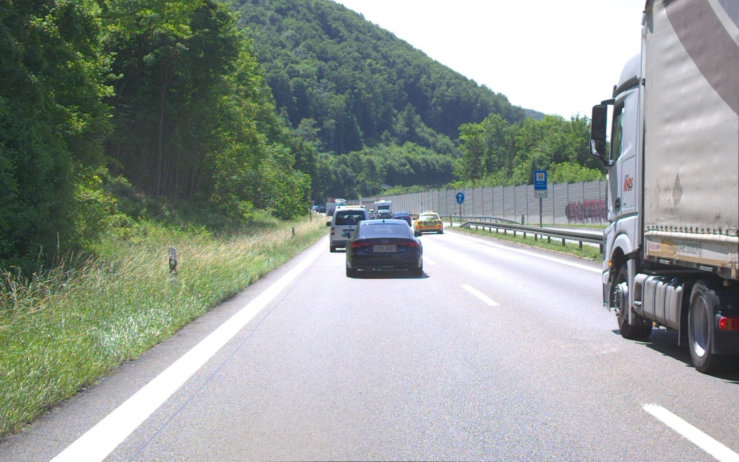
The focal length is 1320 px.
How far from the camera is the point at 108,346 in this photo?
12762 millimetres

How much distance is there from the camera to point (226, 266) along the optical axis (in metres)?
24.2

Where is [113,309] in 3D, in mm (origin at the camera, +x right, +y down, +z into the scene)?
(-2942, 954, 15294)

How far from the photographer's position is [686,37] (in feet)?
44.0

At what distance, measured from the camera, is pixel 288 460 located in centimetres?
825

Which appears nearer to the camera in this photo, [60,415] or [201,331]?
[60,415]

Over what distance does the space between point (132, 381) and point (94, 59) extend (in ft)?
58.0

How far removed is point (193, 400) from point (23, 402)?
70.4 inches

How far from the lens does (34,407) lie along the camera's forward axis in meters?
9.64

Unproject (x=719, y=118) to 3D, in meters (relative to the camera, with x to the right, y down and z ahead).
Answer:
(3.25, -0.99, 12.18)

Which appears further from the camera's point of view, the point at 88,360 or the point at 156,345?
the point at 156,345

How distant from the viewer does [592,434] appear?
921 cm

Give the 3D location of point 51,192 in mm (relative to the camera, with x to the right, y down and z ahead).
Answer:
(-5875, -628, 24581)

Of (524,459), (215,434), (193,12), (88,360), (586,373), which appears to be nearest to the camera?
(524,459)

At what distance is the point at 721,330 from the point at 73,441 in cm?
633

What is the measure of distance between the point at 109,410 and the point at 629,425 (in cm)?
398

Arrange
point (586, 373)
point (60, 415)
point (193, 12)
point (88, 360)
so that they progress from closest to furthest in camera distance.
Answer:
point (60, 415), point (88, 360), point (586, 373), point (193, 12)

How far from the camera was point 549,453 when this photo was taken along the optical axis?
334 inches

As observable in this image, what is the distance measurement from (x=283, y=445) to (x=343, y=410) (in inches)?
60.4

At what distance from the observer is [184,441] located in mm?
8937

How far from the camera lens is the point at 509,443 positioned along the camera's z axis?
29.1 ft

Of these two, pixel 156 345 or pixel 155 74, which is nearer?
pixel 156 345

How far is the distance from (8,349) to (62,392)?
1.79 feet
